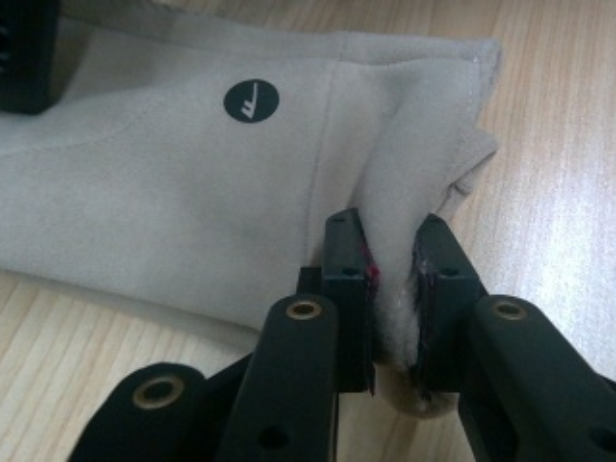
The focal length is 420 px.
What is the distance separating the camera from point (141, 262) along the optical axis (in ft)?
0.38

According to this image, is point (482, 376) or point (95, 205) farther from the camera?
point (95, 205)

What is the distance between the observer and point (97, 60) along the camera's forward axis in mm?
152

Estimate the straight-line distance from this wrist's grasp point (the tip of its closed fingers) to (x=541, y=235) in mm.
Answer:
48

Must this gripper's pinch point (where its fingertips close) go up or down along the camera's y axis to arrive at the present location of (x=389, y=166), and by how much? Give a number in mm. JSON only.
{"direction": "up", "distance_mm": 24}

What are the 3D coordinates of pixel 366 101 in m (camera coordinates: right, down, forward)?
(0.018, -0.039, 0.124)

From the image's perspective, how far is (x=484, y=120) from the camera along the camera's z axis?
0.413ft

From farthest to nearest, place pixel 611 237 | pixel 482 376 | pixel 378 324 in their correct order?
pixel 611 237, pixel 378 324, pixel 482 376

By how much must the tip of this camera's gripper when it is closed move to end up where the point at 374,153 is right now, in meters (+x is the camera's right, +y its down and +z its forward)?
(-0.001, -0.029, 0.001)

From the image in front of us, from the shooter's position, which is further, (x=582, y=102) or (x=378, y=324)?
(x=582, y=102)

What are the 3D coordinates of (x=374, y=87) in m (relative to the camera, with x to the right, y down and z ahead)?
(0.020, -0.044, 0.126)

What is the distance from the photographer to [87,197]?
4.87 inches

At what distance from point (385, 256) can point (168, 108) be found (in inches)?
3.40

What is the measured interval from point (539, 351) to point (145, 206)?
10.3 cm

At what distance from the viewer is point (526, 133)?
0.13m

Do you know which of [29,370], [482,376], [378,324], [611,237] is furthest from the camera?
[29,370]

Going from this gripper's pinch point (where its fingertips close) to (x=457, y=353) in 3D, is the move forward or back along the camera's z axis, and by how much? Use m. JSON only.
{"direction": "back", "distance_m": 0.036}

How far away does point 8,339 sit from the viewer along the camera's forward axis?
5.45 inches

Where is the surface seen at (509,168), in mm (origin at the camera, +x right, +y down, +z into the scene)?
(62, -19, 123)

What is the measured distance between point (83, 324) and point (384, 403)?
0.09 m

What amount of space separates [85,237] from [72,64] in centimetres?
7.3

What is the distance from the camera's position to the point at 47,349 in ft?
0.44

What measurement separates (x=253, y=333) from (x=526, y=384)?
0.07m

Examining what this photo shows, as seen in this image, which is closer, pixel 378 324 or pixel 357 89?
pixel 378 324

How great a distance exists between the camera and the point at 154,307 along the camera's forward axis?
4.46 inches

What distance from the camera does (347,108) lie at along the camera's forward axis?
0.12 meters

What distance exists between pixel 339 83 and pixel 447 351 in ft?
0.28
